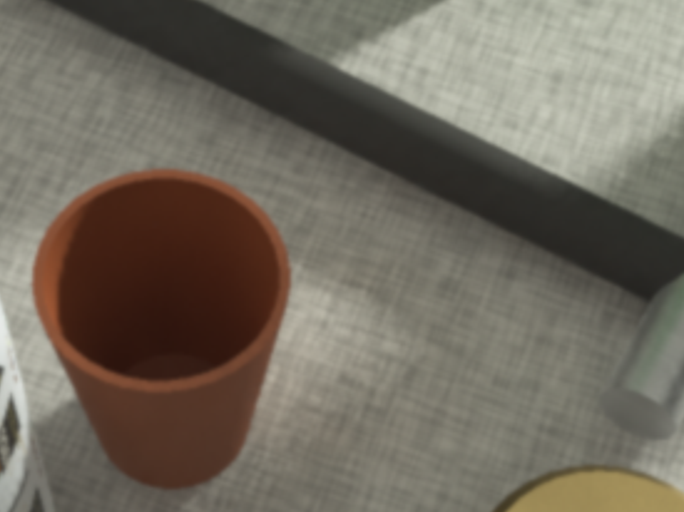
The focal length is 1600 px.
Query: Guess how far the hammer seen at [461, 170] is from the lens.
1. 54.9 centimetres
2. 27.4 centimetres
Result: 1
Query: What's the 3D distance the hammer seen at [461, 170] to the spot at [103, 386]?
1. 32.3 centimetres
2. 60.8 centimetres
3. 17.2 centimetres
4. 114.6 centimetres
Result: 3
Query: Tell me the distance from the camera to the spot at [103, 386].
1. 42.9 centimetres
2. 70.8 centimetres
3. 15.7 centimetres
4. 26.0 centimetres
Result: 1
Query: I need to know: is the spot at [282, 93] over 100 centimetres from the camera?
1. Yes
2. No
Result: 2
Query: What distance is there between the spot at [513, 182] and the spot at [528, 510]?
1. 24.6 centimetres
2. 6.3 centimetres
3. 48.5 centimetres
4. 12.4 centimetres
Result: 4
